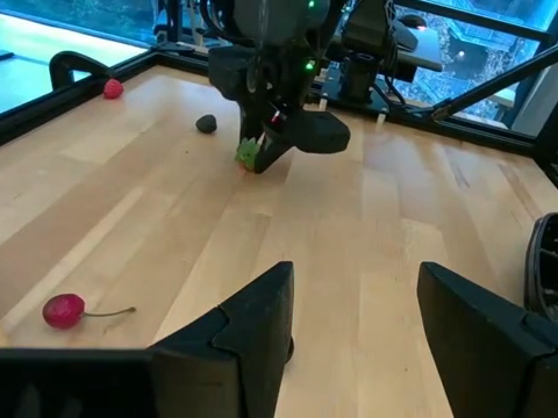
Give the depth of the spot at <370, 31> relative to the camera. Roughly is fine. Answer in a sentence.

The depth is 586 mm.

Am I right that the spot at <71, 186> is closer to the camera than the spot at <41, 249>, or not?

no

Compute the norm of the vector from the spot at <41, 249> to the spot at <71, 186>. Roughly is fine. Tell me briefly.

Estimated: 88 mm.

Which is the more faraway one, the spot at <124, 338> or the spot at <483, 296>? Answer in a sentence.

The more distant is the spot at <124, 338>.

